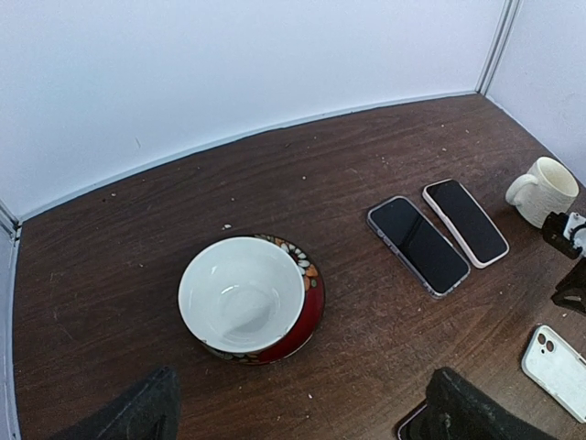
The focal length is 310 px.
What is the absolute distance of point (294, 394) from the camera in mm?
281

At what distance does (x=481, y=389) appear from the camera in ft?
0.911

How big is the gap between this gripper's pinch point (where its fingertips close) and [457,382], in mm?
49

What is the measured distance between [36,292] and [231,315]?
311 mm

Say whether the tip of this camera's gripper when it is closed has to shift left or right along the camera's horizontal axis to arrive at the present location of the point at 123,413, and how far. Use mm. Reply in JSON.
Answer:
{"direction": "left", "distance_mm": 46}

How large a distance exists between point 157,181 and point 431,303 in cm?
43.6

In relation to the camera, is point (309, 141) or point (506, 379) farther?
point (309, 141)

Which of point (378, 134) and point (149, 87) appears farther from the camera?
point (378, 134)

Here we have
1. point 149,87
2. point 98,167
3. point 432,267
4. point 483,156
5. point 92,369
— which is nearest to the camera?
point 92,369

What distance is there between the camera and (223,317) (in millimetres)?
302

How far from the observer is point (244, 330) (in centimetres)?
29.8

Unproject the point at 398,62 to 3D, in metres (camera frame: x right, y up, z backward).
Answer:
(0.206, 0.352, -0.565)

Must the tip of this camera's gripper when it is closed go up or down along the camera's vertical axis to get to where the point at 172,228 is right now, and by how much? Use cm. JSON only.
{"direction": "up", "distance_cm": 5.4}

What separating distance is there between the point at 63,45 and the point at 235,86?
287mm

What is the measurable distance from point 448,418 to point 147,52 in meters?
0.504

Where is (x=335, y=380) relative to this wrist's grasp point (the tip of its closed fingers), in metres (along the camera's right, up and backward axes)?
(0.034, -0.103, -0.198)

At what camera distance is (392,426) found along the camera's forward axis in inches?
10.24

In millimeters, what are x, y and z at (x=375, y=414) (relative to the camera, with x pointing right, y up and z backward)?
(76, -188, -268)

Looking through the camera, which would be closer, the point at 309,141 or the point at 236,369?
the point at 236,369

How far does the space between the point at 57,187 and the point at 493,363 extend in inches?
28.20

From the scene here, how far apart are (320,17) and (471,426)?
55.1 cm

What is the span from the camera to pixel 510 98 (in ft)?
2.203

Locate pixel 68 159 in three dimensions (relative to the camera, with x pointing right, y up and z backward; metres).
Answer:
(-0.392, 0.118, -0.407)

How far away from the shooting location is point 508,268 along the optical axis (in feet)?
1.227

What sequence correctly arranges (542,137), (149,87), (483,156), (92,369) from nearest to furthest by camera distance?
(92,369), (149,87), (483,156), (542,137)

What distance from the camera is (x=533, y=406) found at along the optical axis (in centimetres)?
25.6

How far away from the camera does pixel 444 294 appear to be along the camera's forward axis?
0.344 metres
